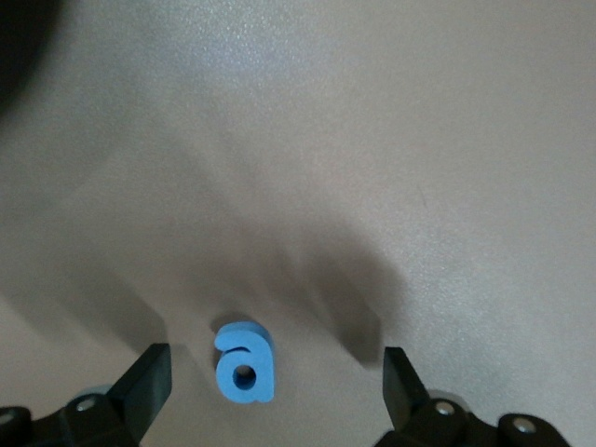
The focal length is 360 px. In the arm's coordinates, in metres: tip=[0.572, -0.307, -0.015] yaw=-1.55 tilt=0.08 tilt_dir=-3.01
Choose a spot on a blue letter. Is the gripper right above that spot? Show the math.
Blue letter: pixel (245, 372)
Where the gripper would land: (278, 363)
Error right in the picture ≈ -0.014 m
Error up in the picture ≈ 0.002 m
Picture right, in the arm's axes = (cos(yaw), sin(yaw)) = (cos(-1.55), sin(-1.55)) = (0.021, -1.000)
Picture up, in the arm's axes = (-sin(yaw), cos(yaw)) = (1.000, 0.021)
Move = error right × picture right + error up × picture up = -0.014 × (0.021, -1.000) + 0.002 × (1.000, 0.021) = (0.002, 0.014) m
Goal = tip + move = (0.572, -0.307) + (0.002, 0.014) = (0.574, -0.293) m
Distance to move = √(0.002² + 0.014²) = 0.014 m
Lined up (within 0.02 m)? 0.014 < 0.02, so yes
